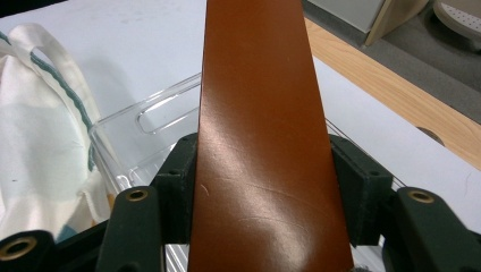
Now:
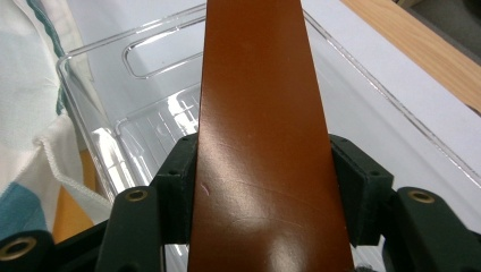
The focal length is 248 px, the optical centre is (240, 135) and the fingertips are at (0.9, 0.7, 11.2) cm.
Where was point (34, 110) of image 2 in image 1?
[65, 167]
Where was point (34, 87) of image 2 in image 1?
[64, 149]
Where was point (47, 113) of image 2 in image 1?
[75, 169]
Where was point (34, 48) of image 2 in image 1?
[62, 116]
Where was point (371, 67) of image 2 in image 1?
[337, 106]
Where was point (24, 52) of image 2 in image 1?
[55, 121]
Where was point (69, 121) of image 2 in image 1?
[100, 175]
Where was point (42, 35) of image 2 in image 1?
[69, 106]
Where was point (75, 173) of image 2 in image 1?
[105, 215]
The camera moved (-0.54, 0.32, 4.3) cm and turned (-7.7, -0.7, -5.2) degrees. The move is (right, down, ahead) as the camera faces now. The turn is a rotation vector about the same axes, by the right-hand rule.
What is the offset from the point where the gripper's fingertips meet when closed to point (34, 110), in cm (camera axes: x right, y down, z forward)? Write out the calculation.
In image 1: (65, 167)
Lens distortion: small
With the camera's turn undone = (65, 167) rotated by (7.7, 0.7, 5.2) degrees = (70, 118)
Shift in x = 70 - 34 = 36 px
Pixels from centre = 70 - 240 = -170 px
Depth = (focal length * move right - pixels from centre * move ahead) / shift = (248 * (-0.54) - (-170) * 4.3) / 36 = (-133.92 - (-731)) / 36 = 597.08 / 36 = 16.6 cm
Right of the camera = (x - centre x) * depth / focal length = (34 - 240) * 16.6 / 248 = -13.8 cm
Down from the camera = (y - centre y) * depth / focal length = (110 - 135) * 16.6 / 248 = -1.7 cm
From the fingertips = (right, down, depth) - fingertips = (-13.8, -1.7, 16.6) - (0.9, 0.7, 11.2) = (-14.7, -2.4, 5.4) cm
Would the fingertips close on that exact spot? no
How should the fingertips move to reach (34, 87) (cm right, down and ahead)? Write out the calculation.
In image 1: (64, 149)
Lens distortion: small
With the camera's turn undone = (64, 149) rotated by (7.7, 0.7, 5.2) degrees = (68, 100)
Shift in x = 68 - 34 = 34 px
Pixels from centre = 68 - 240 = -172 px
Depth = (focal length * move right - pixels from centre * move ahead) / shift = (248 * (-0.54) - (-172) * 4.3) / 34 = (-133.92 - (-739.6)) / 34 = 605.68 / 34 = 17.8 cm
Right of the camera = (x - centre x) * depth / focal length = (34 - 240) * 17.8 / 248 = -14.8 cm
Down from the camera = (y - centre y) * depth / focal length = (87 - 135) * 17.8 / 248 = -3.4 cm
From the fingertips = (right, down, depth) - fingertips = (-14.8, -3.4, 17.8) - (0.9, 0.7, 11.2) = (-15.7, -4.1, 6.6) cm
Would the fingertips close on that exact spot? no
